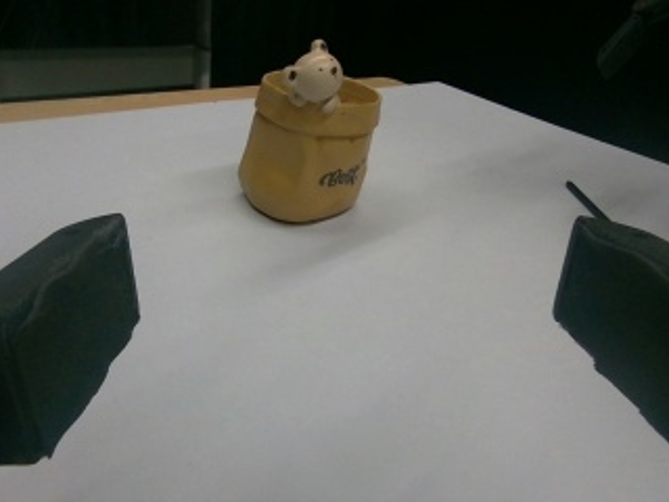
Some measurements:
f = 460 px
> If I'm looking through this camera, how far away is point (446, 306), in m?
0.250 meters
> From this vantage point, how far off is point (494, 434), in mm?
185 millimeters
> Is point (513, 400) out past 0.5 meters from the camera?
no
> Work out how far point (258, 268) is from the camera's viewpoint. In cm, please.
24.8 centimeters
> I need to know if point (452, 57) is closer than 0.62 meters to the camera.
no
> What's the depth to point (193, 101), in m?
0.501 meters
